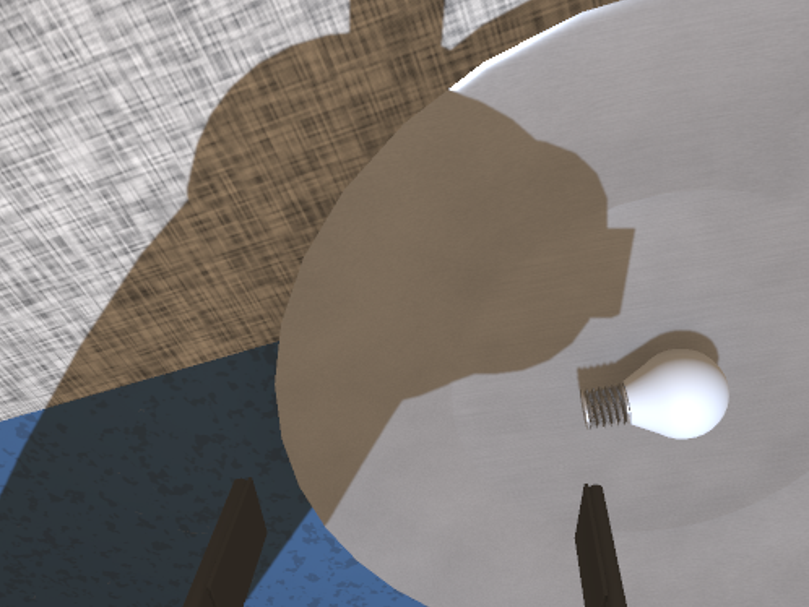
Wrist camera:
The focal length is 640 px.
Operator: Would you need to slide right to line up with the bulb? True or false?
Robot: true
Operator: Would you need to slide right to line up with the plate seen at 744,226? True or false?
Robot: true
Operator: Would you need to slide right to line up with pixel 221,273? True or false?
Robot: false
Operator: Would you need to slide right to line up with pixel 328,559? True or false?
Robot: false
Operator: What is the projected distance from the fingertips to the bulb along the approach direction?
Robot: 0.062m
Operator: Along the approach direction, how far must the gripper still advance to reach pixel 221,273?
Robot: 0.086m
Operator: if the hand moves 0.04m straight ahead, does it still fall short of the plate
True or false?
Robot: true
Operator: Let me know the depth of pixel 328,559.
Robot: 0.282m
